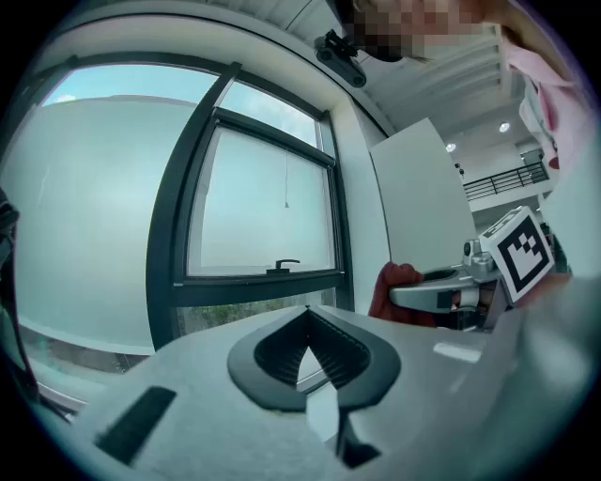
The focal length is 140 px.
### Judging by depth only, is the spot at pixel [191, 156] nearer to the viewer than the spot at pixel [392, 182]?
yes

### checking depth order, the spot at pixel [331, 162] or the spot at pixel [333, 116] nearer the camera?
Comparing how far the spot at pixel [331, 162] and the spot at pixel [333, 116] are from the camera, the nearer is the spot at pixel [331, 162].

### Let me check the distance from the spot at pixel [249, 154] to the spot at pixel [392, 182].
A string stretched from the spot at pixel [249, 154] to the spot at pixel [392, 182] would measure 84.0 cm.

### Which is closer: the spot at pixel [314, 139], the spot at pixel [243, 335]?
In the depth comparison of the spot at pixel [314, 139] and the spot at pixel [243, 335], the closer one is the spot at pixel [243, 335].

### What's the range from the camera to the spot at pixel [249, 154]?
In this image, the depth of the spot at pixel [249, 154] is roughly 70.2 cm.

